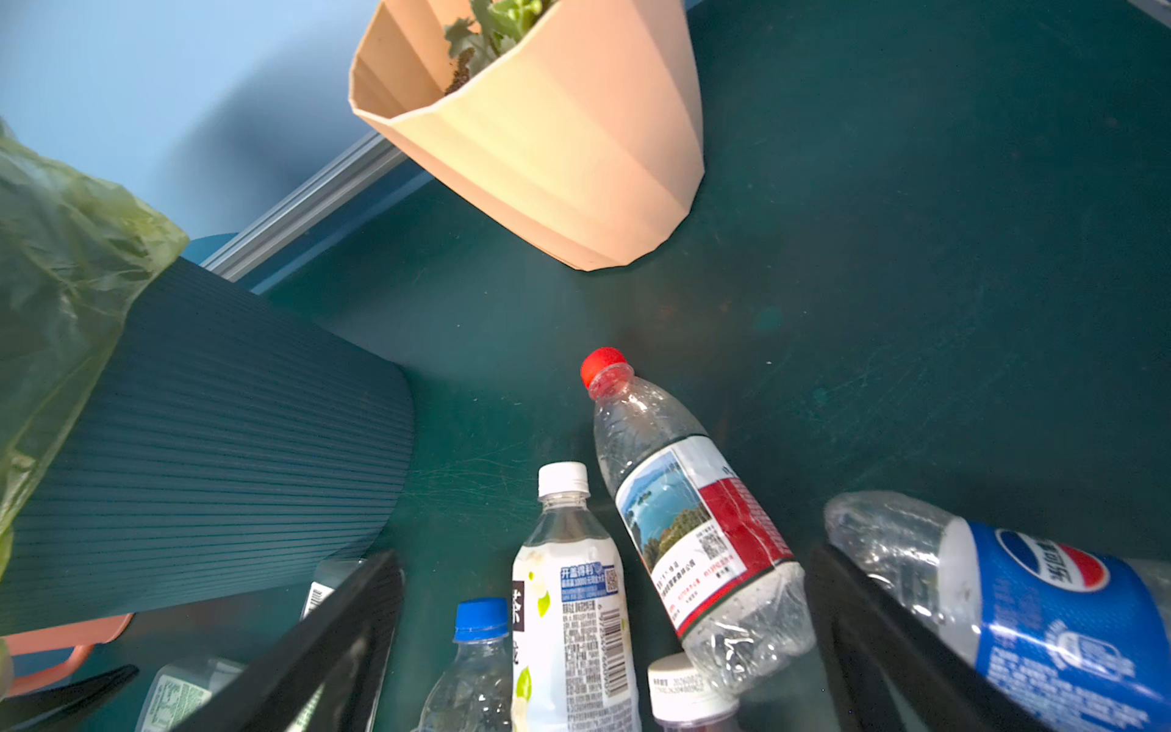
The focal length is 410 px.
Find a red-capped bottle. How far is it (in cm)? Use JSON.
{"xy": [721, 565], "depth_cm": 16.7}
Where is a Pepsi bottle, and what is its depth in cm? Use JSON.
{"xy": [1055, 616], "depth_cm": 12.8}
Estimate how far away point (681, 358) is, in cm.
28.1
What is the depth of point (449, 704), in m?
0.220
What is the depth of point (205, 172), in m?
0.469
